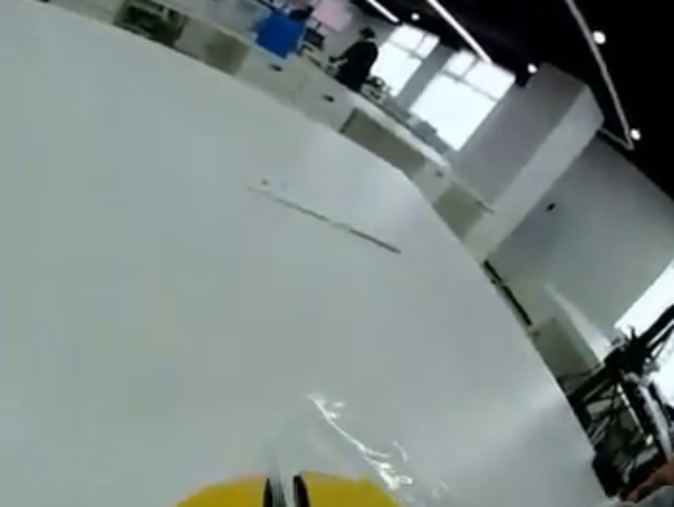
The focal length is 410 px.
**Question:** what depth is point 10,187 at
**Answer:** ~23.2 cm.

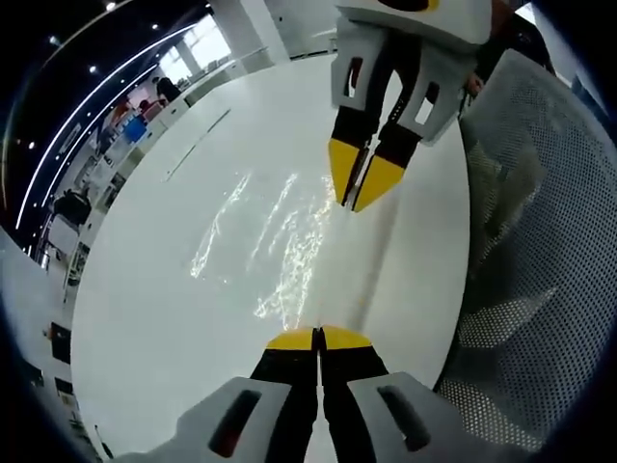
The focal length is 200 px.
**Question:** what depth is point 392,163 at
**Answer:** ~12.0 cm.

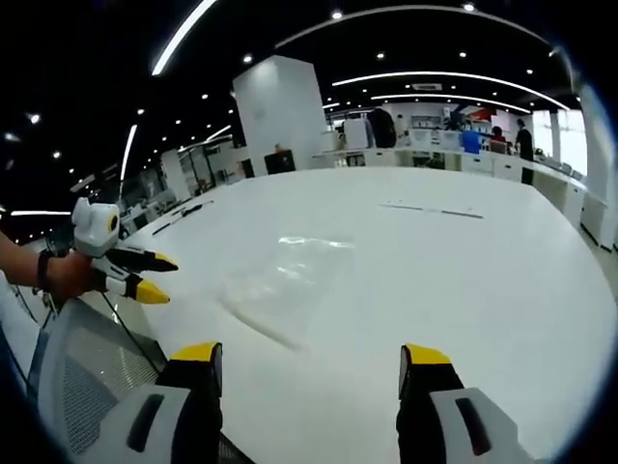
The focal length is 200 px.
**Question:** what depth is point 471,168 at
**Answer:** ~159.2 cm.

